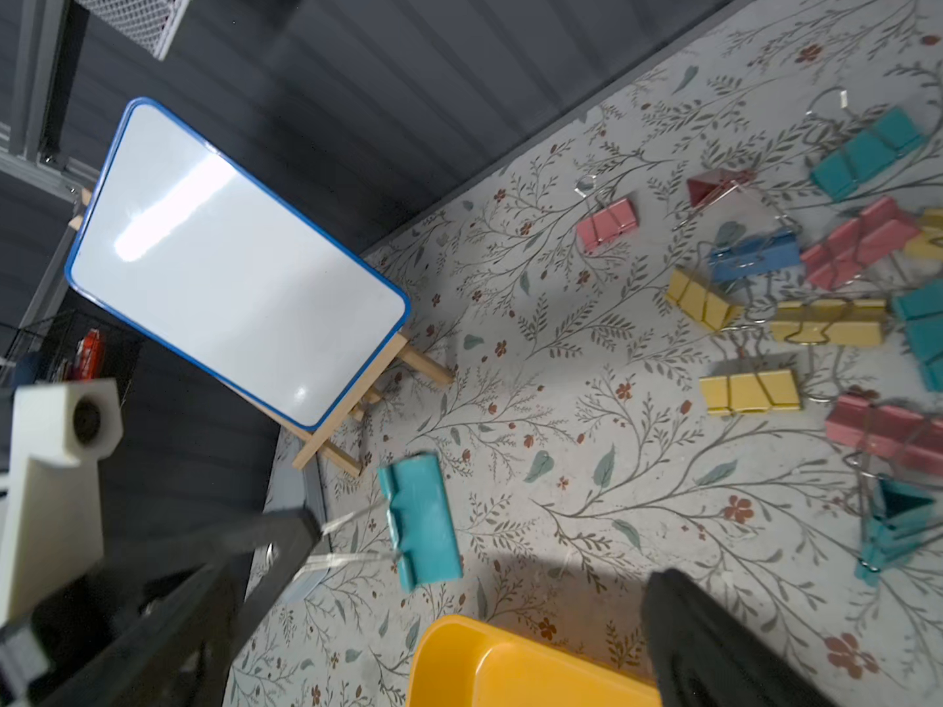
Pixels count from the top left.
The camera sees the teal binder clip at pixel (x=420, y=525) at a depth of 18.8 cm.
Ignoring sideways offset, the yellow binder clip at pixel (x=754, y=391) is ahead of the fingertips along the gripper's pointing direction by 17.7 cm.
In this image, the teal binder clip at pixel (x=420, y=525) sits on the gripper's left.
